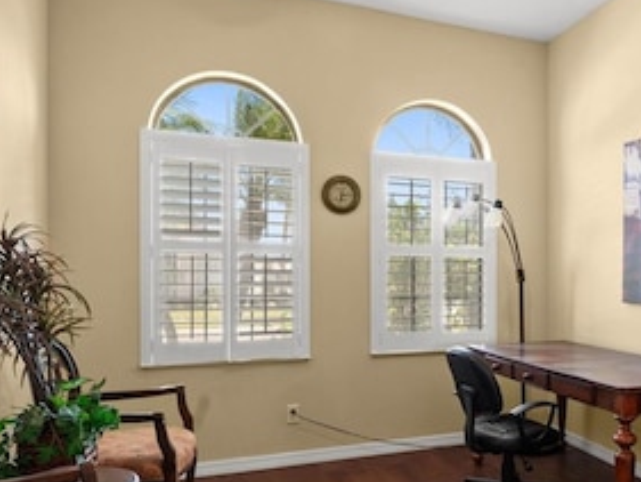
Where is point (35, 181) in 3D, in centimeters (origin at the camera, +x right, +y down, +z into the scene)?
(-140, -29, 360)

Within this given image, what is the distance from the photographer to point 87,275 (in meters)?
3.85

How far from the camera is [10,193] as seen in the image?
3.15m

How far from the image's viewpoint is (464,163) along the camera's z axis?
429 centimetres

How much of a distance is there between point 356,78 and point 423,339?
1.85m

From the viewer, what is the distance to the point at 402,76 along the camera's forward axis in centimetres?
422

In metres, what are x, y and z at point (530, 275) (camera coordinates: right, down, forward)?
(1.63, 0.26, 4.31)

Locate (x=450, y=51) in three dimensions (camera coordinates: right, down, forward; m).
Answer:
(0.98, -1.37, 4.30)

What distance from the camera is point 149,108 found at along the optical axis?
3962mm

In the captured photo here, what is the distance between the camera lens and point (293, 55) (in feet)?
13.4

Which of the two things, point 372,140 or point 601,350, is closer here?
point 601,350

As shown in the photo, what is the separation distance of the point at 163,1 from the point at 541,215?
288 cm

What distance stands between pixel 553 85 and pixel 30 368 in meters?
3.81

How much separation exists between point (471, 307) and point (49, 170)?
108 inches

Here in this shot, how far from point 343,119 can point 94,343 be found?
2.03 meters

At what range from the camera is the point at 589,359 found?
3078 millimetres

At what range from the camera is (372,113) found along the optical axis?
4.17m

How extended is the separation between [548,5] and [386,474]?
128 inches

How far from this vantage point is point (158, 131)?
3947mm
